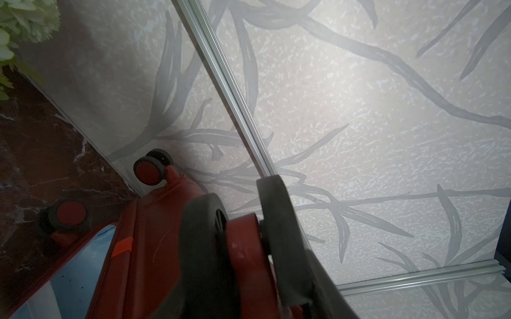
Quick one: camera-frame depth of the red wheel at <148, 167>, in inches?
14.0 in from the camera.
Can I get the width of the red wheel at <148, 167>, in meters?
I'd say 0.058 m.
